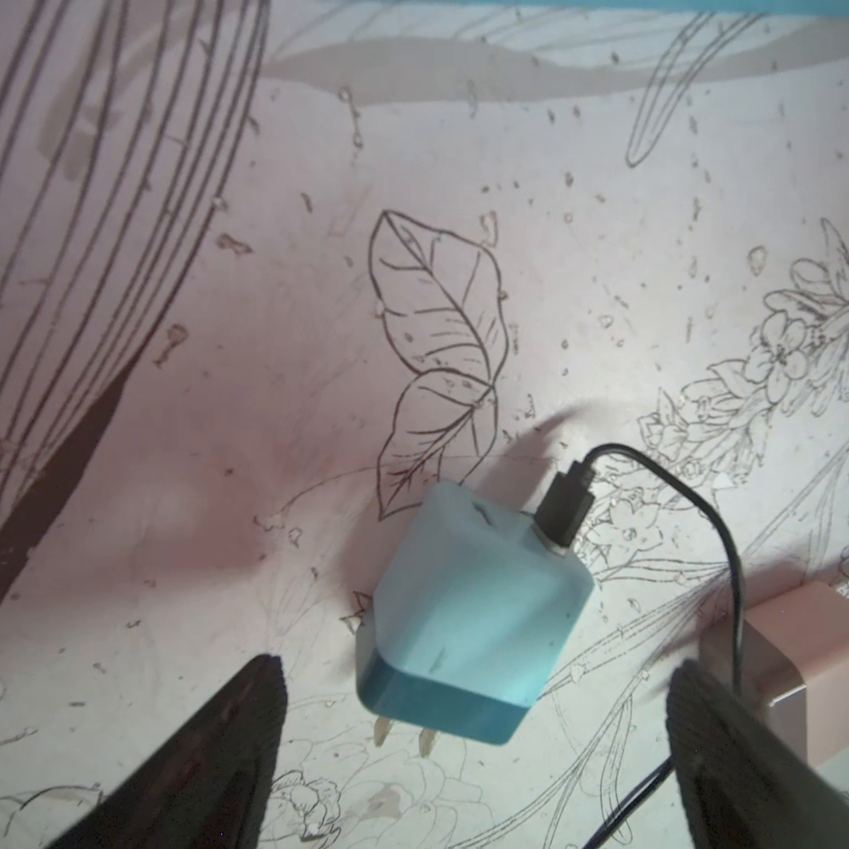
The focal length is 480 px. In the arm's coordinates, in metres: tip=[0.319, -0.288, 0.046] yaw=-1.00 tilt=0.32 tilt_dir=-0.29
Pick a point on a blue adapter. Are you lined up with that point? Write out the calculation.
Blue adapter: pixel (469, 625)
Spot straight below the gripper: (471, 657)
Error right in the picture ≈ -0.001 m
Error up in the picture ≈ 0.008 m
Picture right, in the arm's axes = (cos(yaw), sin(yaw)) = (cos(-1.00), sin(-1.00)) = (0.540, -0.841)
Picture up, in the arm's axes = (-sin(yaw), cos(yaw)) = (0.841, 0.540)
Move = error right · picture right + error up · picture up = -0.001 · (0.540, -0.841) + 0.008 · (0.841, 0.540) = (0.006, 0.005) m
New position = tip + move = (0.319, -0.288) + (0.006, 0.005) = (0.325, -0.283) m
Distance to move = √(0.006² + 0.005²) = 0.008 m
Lined up (within 0.02 m)? 0.008 < 0.02, so yes
